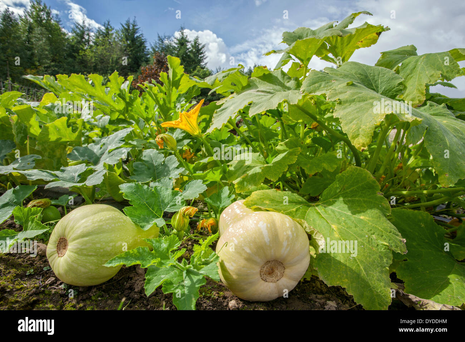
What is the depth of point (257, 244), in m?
0.38
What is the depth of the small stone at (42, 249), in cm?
50.6
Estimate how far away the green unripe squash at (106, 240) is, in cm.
41.4
